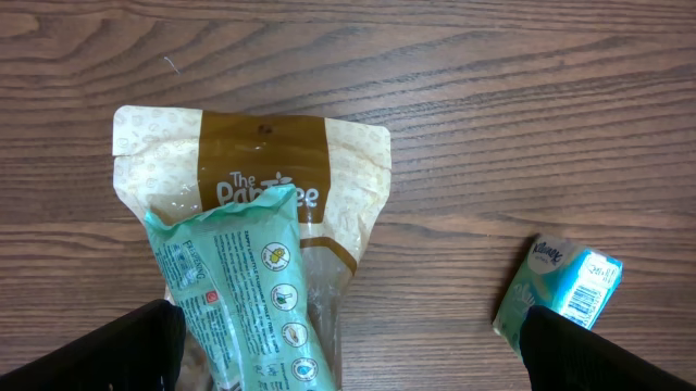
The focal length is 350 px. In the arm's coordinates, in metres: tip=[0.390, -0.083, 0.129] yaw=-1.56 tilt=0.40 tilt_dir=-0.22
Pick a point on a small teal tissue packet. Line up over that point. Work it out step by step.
Small teal tissue packet: pixel (567, 280)
Going straight down, the gripper lands at: (329, 244)
Offset right in the image ~ 0.131 m
Offset up in the image ~ -0.019 m
Image right, in the arm's axes = (cos(yaw), sin(yaw)) = (cos(-1.56), sin(-1.56)) = (0.011, -1.000)
Image up, in the arm's axes = (-sin(yaw), cos(yaw)) = (1.000, 0.011)
Move = offset right * image right + offset up * image up = 0.131 * (0.011, -1.000) + (-0.019) * (1.000, 0.011) = (-0.018, -0.131) m
New position = tip + move = (0.390, -0.083) + (-0.018, -0.131) = (0.372, -0.214) m
Distance to move = sqrt((-0.018)**2 + (-0.131)**2) = 0.132 m
Lined up to begin with (within 0.02 m)? 0.132 >= 0.02, so no
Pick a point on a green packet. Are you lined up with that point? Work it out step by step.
Green packet: pixel (225, 251)
Going straight down, the gripper lands at: (329, 244)
Offset right in the image ~ -0.048 m
Offset up in the image ~ 0.004 m
Image right, in the arm's axes = (cos(yaw), sin(yaw)) = (cos(-1.56), sin(-1.56)) = (0.011, -1.000)
Image up, in the arm's axes = (-sin(yaw), cos(yaw)) = (1.000, 0.011)
Move = offset right * image right + offset up * image up = -0.048 * (0.011, -1.000) + 0.004 * (1.000, 0.011) = (0.003, 0.048) m
New position = tip + move = (0.390, -0.083) + (0.003, 0.048) = (0.393, -0.035) m
Distance to move = sqrt(0.003**2 + 0.048**2) = 0.048 m
Lined up (within 0.02 m)? 0.048 >= 0.02, so no
